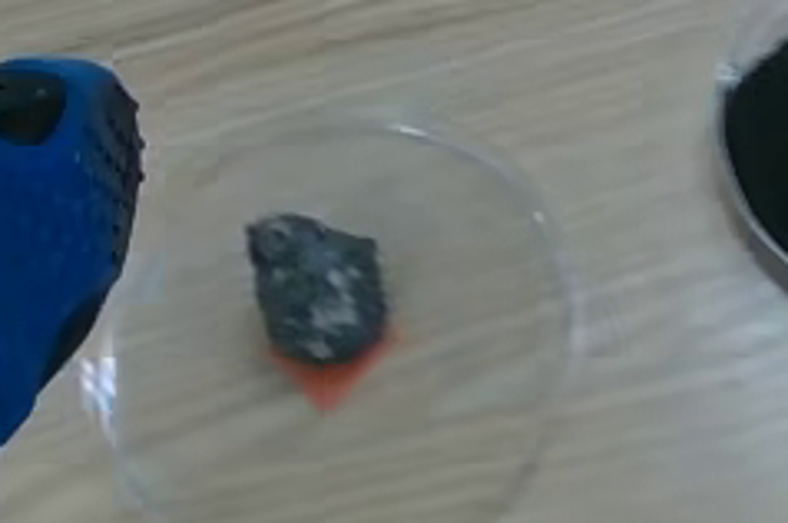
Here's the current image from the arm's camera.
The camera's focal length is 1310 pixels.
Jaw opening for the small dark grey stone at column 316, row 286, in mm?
24 millimetres
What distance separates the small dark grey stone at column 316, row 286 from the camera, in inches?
9.3 inches
